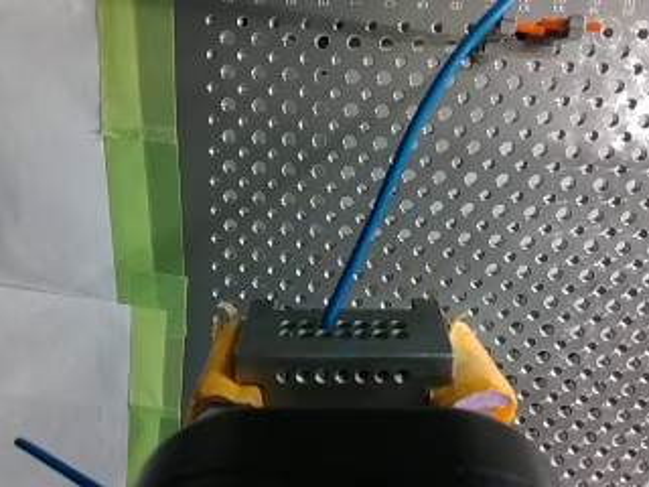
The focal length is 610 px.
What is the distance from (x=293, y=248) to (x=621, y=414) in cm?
26.0

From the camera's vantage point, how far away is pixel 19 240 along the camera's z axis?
0.444 meters

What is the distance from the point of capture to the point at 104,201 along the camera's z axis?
0.427m

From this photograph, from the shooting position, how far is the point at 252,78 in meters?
0.394

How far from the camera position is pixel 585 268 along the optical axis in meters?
0.402

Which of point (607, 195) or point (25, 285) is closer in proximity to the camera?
point (607, 195)

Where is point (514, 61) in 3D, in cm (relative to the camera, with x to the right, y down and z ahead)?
(11.5, -11.0, 37.4)

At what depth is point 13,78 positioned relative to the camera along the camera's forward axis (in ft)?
1.352

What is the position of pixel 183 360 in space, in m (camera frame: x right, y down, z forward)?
(-0.104, 0.086, 0.451)

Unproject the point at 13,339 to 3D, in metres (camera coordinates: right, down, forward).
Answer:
(-0.237, 0.073, 0.468)

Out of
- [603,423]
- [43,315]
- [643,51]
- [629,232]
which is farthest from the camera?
[43,315]

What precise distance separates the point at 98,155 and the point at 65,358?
0.160 metres

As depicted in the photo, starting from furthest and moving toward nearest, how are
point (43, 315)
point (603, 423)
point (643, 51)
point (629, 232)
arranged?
point (43, 315)
point (603, 423)
point (629, 232)
point (643, 51)

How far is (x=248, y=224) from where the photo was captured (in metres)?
0.419

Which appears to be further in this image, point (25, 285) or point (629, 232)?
point (25, 285)

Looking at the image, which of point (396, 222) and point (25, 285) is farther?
point (25, 285)

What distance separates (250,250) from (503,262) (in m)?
0.172

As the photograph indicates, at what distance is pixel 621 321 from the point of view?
1.340 ft

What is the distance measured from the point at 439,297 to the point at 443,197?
0.069 m

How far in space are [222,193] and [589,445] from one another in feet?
1.034

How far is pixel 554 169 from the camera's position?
0.391 meters

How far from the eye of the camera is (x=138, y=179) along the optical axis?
42.0 cm

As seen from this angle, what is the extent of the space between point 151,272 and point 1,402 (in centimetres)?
17.9
